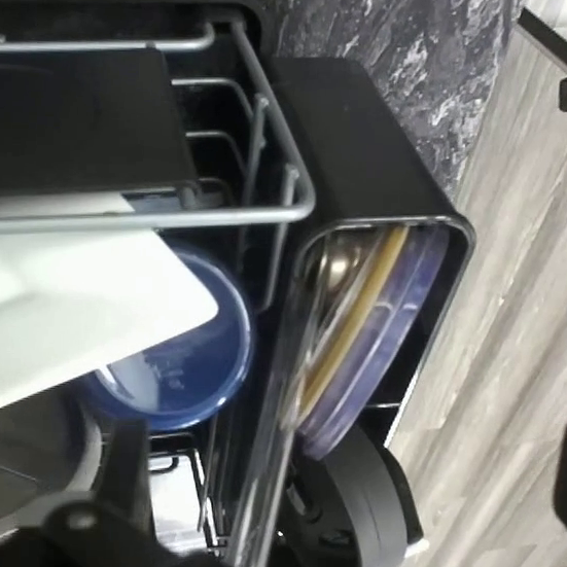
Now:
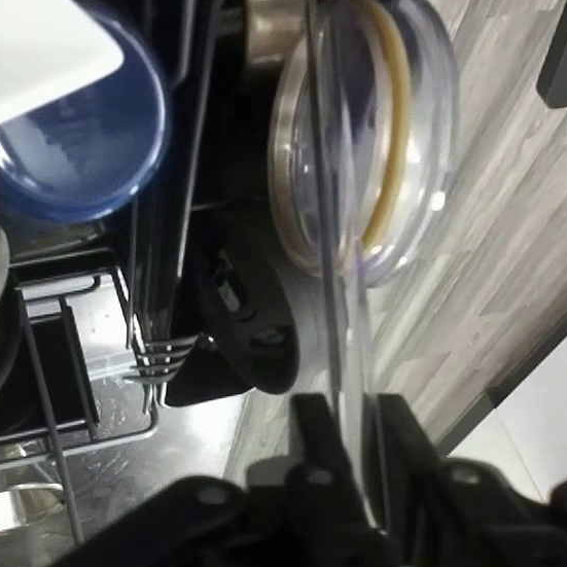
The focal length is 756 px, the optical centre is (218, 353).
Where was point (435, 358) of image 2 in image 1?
[520, 551]
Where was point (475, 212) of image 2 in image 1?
[560, 402]
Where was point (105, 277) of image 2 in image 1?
[183, 458]
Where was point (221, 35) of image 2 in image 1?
[303, 274]
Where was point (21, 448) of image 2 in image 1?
out of view
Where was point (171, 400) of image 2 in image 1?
out of view
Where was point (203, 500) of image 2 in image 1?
on the gripper
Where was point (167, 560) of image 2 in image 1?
on the gripper
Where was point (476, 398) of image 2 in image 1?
out of view
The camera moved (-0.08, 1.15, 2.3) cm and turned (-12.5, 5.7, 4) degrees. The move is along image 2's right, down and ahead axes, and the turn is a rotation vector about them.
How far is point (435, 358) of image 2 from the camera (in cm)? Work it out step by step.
Same point in image 1: (520, 551)
Lens distortion: small
Corrected for the turn = (520, 551) rotated by (12.5, -5.7, -4) degrees = (435, 361)
Shift in y = 361 - 358 = 3 px, too small to triangulate
Depth by eye ≈ 359.6 cm
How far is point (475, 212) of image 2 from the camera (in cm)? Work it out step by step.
Same point in image 1: (560, 402)
Lens distortion: small
Corrected for the turn = (560, 402) rotated by (12.5, -5.7, -4) degrees = (473, 216)
Shift in y = 216 - 212 = 4 px, too small to triangulate
Depth by eye ≈ 256.5 cm
